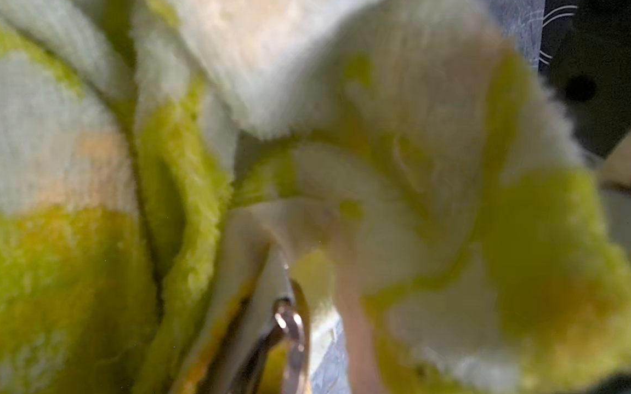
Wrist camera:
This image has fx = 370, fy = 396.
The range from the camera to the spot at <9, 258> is 0.051 metres.
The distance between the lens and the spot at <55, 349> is 0.059 metres.
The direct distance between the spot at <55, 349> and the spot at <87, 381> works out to 0.010 metres.
